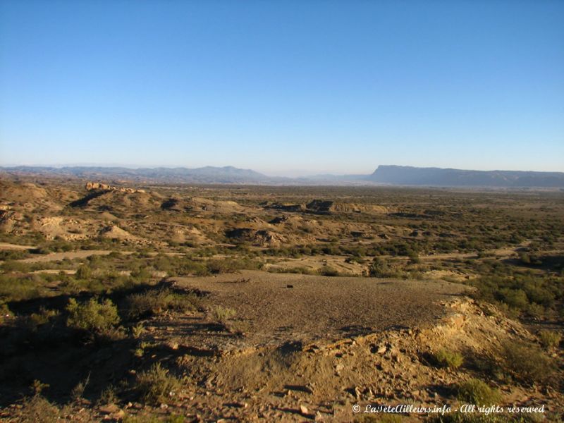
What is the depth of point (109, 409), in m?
6.406
